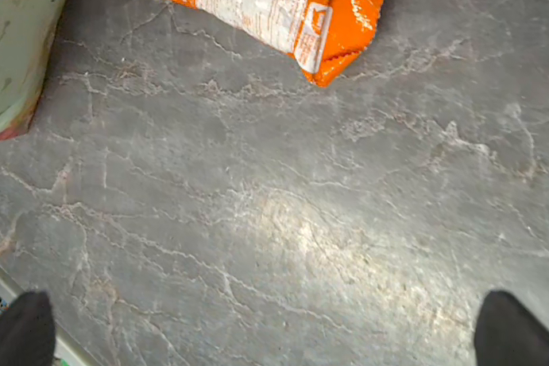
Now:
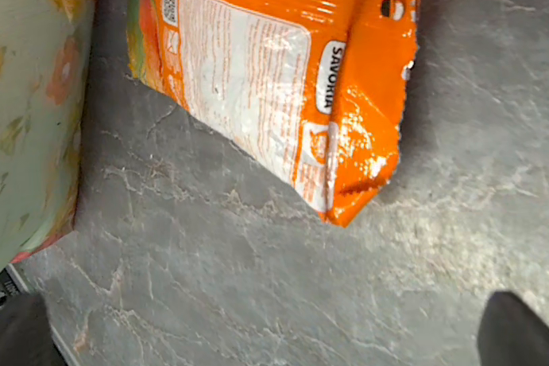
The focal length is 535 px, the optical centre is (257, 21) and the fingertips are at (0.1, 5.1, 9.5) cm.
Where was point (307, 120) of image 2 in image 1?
[312, 1]
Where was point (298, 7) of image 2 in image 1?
out of view
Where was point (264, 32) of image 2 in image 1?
out of view
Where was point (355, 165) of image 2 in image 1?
[342, 37]
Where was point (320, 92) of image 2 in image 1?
out of view
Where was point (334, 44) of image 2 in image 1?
out of view
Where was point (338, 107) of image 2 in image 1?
out of view
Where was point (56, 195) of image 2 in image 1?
[32, 77]
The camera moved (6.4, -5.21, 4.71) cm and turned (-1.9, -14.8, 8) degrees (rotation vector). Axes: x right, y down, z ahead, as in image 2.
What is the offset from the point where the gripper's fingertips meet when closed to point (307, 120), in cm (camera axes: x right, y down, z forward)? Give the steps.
In image 1: (312, 1)
Lens distortion: small
Corrected for the turn = (312, 1) rotated by (1.9, 14.8, -8) degrees = (454, -37)
Disparity in y = -37 - 120 = -157 px
Pixels from centre = -37 - 21 = -58 px
Depth = (focal length * move down - pixels from centre * move ahead) / disparity = (535 * (-5.21) - (-58) * 4.71) / (-157) = (-2787.35 - (-273.18)) / (-157) = -2514.17 / (-157) = 16.0 cm
Right of the camera ~ 1.5 cm
Down from the camera ~ 2.8 cm
Offset = (right, down, depth) - fingertips = (1.5, 2.8, 16.0) - (0.1, 5.1, 9.5) = (1.4, -2.3, 6.5) cm
Would closing now pinch that exact spot? no
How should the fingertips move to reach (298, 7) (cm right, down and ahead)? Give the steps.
In image 1: out of view, so can't triangulate
Depth ~ 16.3 cm
Right of the camera = (x - centre x) * depth / focal length = (298 - 257) * 16.3 / 535 = 1.2 cm
Down from the camera = (y - centre y) * depth / focal length = (7 - 21) * 16.3 / 535 = -0.4 cm
Offset = (right, down, depth) - fingertips = (1.2, -0.4, 16.3) - (0.1, 5.1, 9.5) = (1.1, -5.5, 6.8) cm
Would closing now pinch that exact spot? no
